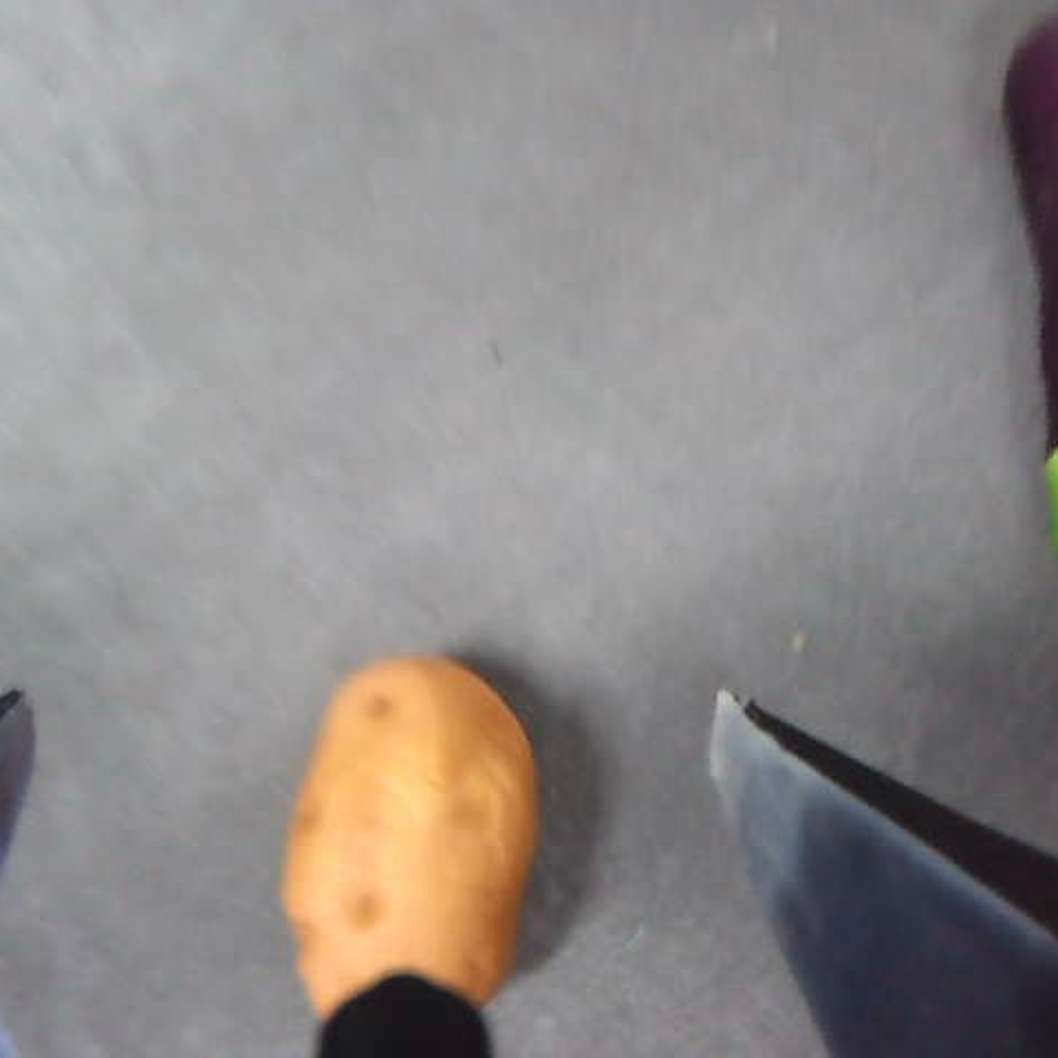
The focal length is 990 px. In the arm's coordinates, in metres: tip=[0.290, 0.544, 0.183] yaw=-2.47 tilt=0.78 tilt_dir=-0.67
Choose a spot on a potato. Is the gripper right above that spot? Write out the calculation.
Potato: at (413, 834)
Where the gripper would land: (482, 806)
Error right in the image ≈ -0.015 m
Error up in the image ≈ -0.006 m
Image right, in the arm's axes = (cos(yaw), sin(yaw)) = (cos(-2.47), sin(-2.47)) = (-0.783, -0.622)
Image up, in the arm's axes = (-sin(yaw), cos(yaw)) = (0.622, -0.783)
Move = error right × image right + error up × image up = -0.015 × (-0.783, -0.622) + (-0.006) × (0.622, -0.783) = (0.008, 0.014) m
Goal = tip + move = (0.290, 0.544) + (0.008, 0.014) = (0.298, 0.558) m
Distance to move = √(0.008² + 0.014²) = 0.016 m
Lined up (within 0.02 m)? 0.016 < 0.02, so yes
